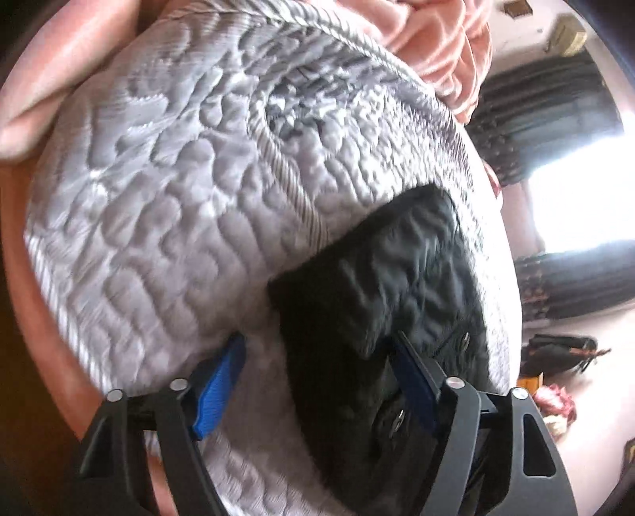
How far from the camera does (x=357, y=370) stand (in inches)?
4.36

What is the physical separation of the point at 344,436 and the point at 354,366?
0.144 feet

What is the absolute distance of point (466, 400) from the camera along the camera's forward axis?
6.3cm

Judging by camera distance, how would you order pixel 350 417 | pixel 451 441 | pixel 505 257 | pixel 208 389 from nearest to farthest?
pixel 451 441, pixel 208 389, pixel 350 417, pixel 505 257

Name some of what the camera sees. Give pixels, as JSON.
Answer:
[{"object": "bright window", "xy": [576, 199]}, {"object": "quilt", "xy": [179, 199]}, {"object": "pocket snaps", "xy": [397, 423]}]

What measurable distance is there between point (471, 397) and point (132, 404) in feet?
0.387

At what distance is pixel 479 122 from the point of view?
1983 mm

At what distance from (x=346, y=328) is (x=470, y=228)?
0.431 meters

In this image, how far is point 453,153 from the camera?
448 mm

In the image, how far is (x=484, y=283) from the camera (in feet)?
1.395

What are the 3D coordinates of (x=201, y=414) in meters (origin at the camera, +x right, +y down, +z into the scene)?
(-0.037, 0.046, 0.062)

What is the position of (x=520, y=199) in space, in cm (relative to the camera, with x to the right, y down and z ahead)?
(254.7, -89.7, 219.2)

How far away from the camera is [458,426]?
0.053 metres

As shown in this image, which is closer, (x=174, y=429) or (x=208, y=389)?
(x=174, y=429)

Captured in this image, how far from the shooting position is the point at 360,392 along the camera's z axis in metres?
0.111

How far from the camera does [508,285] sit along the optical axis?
85.2 centimetres

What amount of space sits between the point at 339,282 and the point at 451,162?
0.483 m

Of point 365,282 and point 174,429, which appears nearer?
point 174,429
